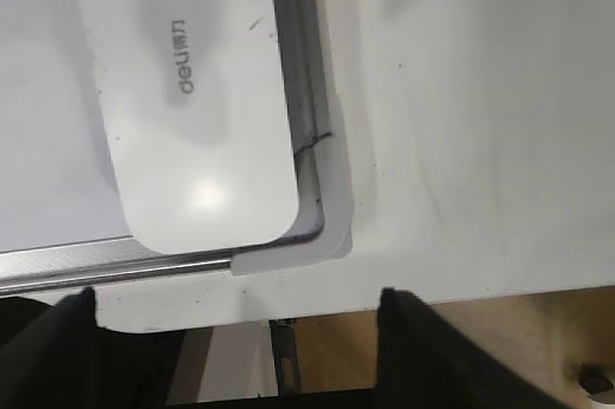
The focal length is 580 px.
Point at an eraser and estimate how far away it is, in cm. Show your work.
Pixel: (194, 111)
Endpoints: (100, 103), (283, 82)
Apparent span = sqrt((283 - 100)^2 + (103 - 82)^2) = 184 px
True span: about 6.0 cm
Distance = focal length * true span / apparent span = 580 * 6.0 / 184 = 18.9 cm
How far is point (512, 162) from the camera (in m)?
0.226
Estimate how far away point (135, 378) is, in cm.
27.0
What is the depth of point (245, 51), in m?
0.182
